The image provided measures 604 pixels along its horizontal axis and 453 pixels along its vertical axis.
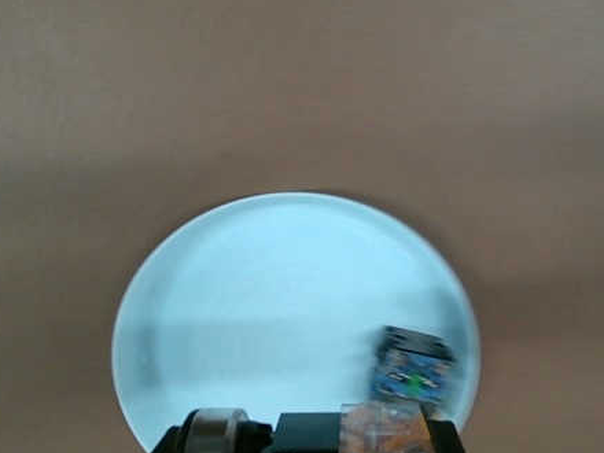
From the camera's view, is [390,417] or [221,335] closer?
[390,417]

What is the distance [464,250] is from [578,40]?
0.115 m

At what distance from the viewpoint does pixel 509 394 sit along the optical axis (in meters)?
0.288

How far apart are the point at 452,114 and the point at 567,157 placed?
0.063m

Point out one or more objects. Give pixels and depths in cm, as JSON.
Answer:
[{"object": "switch", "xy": [413, 367], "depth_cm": 25.6}, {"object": "blue plate", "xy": [260, 293], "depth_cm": 27.5}]

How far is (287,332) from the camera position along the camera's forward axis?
0.280 meters

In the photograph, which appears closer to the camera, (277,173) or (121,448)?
(277,173)

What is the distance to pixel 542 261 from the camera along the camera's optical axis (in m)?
0.270

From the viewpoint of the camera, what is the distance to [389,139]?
25.9 centimetres

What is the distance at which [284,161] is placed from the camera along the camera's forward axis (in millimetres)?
263

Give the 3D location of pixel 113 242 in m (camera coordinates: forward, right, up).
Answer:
(0.275, -0.094, -0.008)

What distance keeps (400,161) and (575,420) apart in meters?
0.183

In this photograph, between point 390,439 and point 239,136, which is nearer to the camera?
point 390,439

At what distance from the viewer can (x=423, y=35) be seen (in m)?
0.247

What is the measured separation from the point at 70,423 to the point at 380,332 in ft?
0.584

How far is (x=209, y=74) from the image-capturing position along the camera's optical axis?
0.255 m

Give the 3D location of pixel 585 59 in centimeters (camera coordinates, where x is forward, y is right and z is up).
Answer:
(24.6, 13.6, 8.0)

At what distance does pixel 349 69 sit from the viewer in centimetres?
25.2
